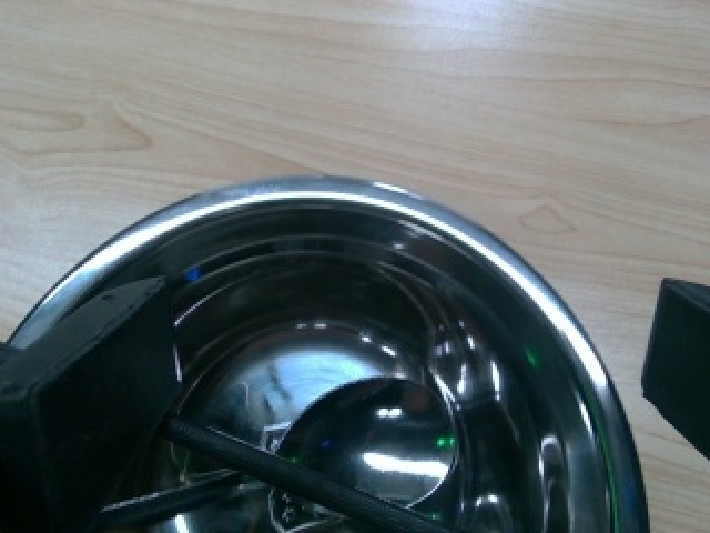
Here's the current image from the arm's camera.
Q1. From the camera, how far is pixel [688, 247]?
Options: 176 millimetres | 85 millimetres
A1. 176 millimetres

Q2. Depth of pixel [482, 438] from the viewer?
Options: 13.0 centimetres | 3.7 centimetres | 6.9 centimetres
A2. 13.0 centimetres

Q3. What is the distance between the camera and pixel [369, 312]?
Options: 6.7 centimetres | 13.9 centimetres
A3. 13.9 centimetres

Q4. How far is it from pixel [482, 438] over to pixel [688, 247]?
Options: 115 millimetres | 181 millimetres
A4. 115 millimetres

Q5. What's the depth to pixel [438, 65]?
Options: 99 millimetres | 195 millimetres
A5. 195 millimetres

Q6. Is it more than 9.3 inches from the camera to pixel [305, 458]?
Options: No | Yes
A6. No

